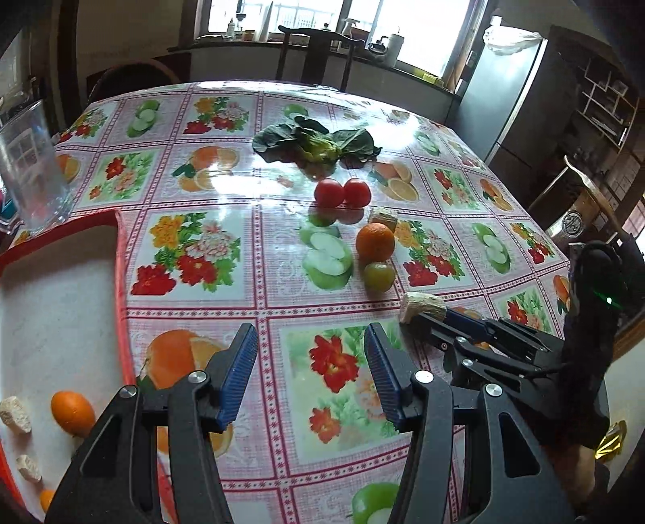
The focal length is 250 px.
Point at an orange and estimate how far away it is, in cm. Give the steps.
Location: (375, 241)
Edge pixels: (355, 242), (394, 242)
Size in the image = 394 - 355 = 39 px
Physical size ~ 3.5 cm
Depth = focal length * physical size / size in the image = 250 * 3.5 / 39 = 22.4 cm
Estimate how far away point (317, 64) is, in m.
1.016
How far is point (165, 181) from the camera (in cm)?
24.2
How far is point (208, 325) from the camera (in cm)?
16.4
